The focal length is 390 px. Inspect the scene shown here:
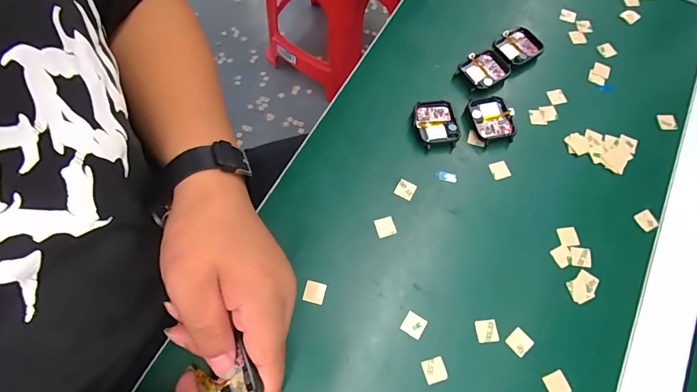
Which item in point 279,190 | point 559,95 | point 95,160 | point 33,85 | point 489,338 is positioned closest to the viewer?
point 33,85

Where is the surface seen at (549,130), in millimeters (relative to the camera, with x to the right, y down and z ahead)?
(185, -61, 362)

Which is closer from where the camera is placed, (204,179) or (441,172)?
(204,179)

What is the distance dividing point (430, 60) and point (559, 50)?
13.7 cm

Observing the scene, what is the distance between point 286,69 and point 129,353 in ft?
3.62

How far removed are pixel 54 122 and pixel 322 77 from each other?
991mm

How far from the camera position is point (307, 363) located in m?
0.28

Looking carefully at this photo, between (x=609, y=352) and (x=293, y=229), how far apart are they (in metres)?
0.25

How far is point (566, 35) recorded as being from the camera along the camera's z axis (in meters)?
0.41

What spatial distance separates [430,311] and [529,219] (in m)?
0.12

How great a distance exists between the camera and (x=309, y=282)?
30.3 cm

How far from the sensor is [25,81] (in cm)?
18.6

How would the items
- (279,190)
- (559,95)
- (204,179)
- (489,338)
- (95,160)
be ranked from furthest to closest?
(559,95) → (279,190) → (489,338) → (204,179) → (95,160)

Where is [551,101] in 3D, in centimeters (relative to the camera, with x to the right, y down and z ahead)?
(19.4, -9.0, 37.5)

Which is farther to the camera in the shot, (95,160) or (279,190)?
(279,190)

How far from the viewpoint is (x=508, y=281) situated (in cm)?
30.9

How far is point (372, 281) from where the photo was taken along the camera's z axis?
305 mm

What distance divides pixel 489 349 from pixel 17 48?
1.086 ft

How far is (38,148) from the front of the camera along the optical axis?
0.19m

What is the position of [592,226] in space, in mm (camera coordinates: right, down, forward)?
(204, 26, 328)

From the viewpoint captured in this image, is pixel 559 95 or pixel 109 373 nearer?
pixel 109 373

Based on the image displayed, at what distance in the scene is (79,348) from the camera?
0.24 m

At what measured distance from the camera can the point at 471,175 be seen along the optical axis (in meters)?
0.34
